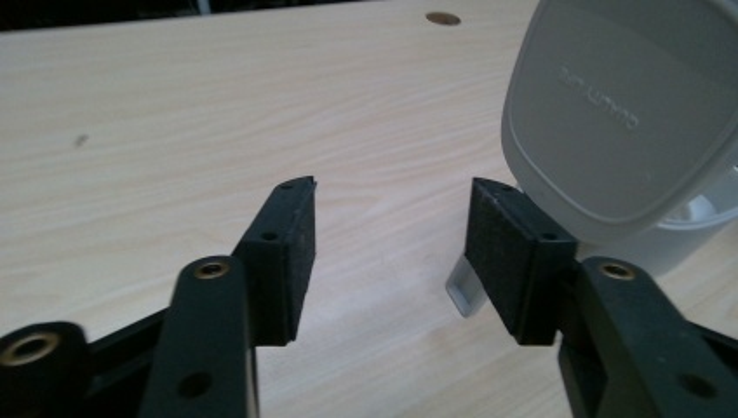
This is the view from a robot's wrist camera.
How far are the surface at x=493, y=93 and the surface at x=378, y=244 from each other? Close to 24.4 cm.
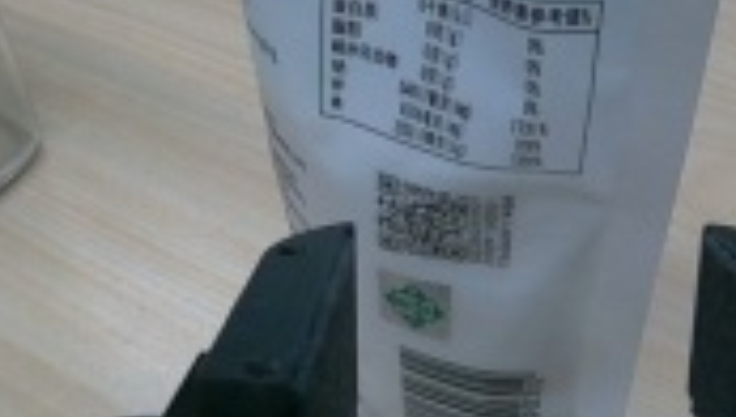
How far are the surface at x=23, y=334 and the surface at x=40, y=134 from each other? Close to 7.7 cm.
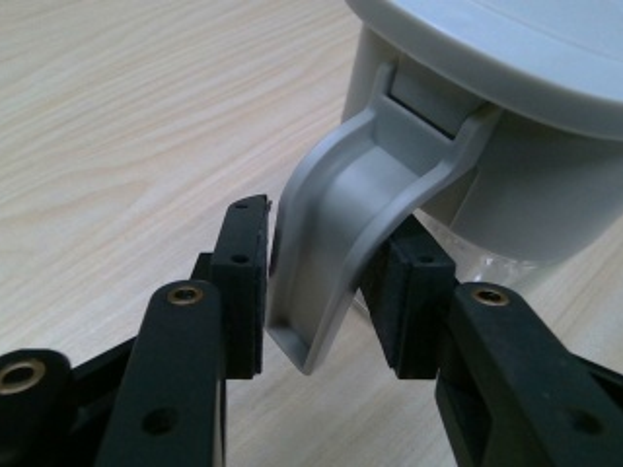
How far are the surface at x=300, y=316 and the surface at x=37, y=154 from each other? Close to 16.4 cm.
